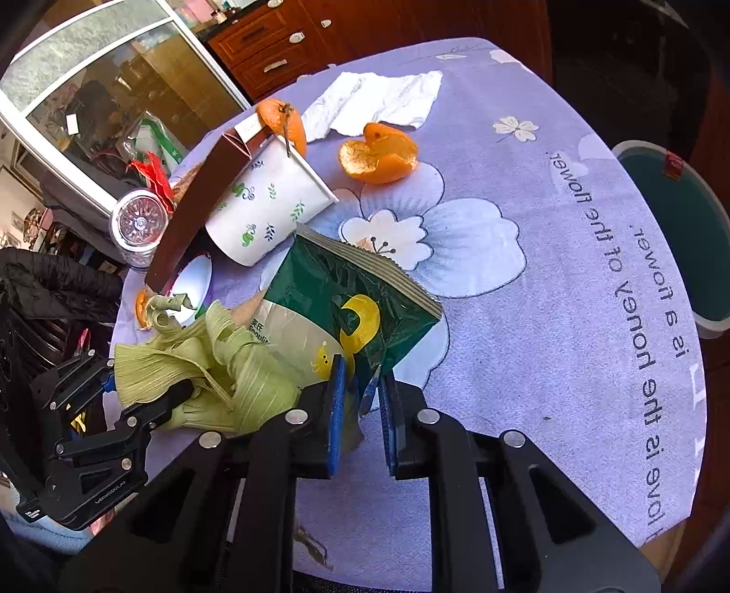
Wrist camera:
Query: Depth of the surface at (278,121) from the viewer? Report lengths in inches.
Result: Looks like 5.9 in.
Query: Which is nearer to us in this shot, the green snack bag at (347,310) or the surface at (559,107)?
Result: The green snack bag at (347,310) is closest.
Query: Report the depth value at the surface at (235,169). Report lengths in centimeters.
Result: 14.0 cm, roughly.
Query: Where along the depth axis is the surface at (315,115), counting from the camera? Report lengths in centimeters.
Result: Estimated at 28.1 cm.
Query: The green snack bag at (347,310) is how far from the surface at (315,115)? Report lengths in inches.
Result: Roughly 10.9 in in a straight line.
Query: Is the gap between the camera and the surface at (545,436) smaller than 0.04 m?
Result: Nope
